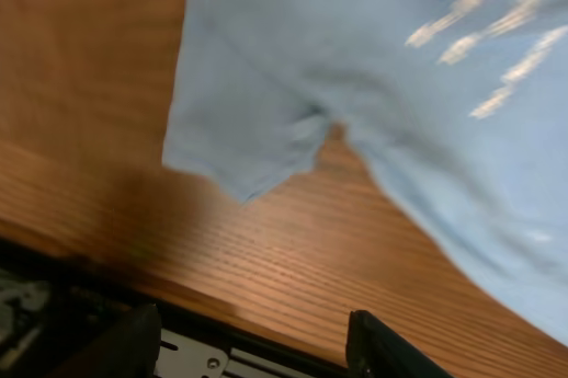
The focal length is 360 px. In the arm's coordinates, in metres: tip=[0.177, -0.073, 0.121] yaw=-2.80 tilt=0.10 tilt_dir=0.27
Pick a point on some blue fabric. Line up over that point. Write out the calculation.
Blue fabric: pixel (467, 102)
Spot straight below the gripper: (276, 158)
Error right in the image ≈ 0.101 m
Error up in the image ≈ 0.036 m
Image right, in the arm's axes = (cos(yaw), sin(yaw)) = (cos(-2.80), sin(-2.80)) = (-0.942, -0.335)
Image up, in the arm's axes = (-sin(yaw), cos(yaw)) = (0.335, -0.942)
Move = error right × image right + error up × image up = 0.101 × (-0.942, -0.335) + 0.036 × (0.335, -0.942) = (-0.083, -0.068) m
Goal = tip + move = (0.177, -0.073) + (-0.083, -0.068) = (0.094, -0.141) m
Length of the move = √((-0.083)² + (-0.068)²) = 0.107 m
Lined up before the move (within 0.02 m)? 0.107 ≥ 0.02, so no
